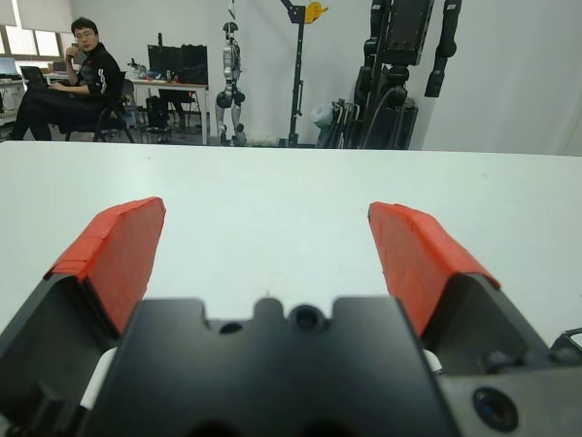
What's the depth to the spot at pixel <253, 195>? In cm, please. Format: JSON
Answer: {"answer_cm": 42.1}
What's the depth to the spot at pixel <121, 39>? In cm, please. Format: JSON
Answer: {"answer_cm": 342.4}
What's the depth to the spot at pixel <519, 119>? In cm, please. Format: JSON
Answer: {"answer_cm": 231.8}
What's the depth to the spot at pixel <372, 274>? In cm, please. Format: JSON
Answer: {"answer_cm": 27.6}
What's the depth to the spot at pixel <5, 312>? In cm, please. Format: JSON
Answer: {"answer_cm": 18.2}
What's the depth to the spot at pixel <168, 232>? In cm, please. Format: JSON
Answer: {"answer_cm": 30.2}
